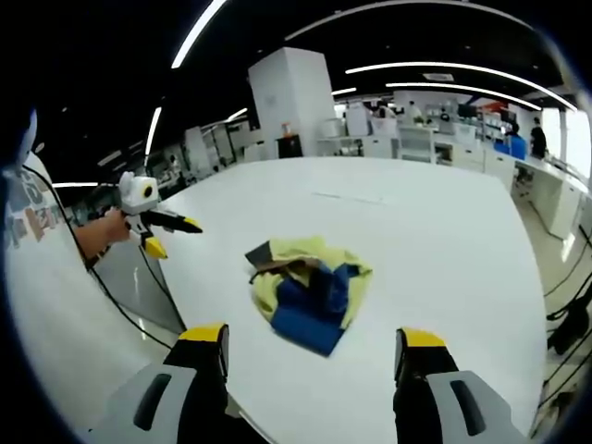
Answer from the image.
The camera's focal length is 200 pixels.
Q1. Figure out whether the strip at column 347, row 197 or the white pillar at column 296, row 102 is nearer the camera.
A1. strip

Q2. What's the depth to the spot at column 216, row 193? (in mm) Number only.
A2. 1051

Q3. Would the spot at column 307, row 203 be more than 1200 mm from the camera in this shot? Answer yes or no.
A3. no

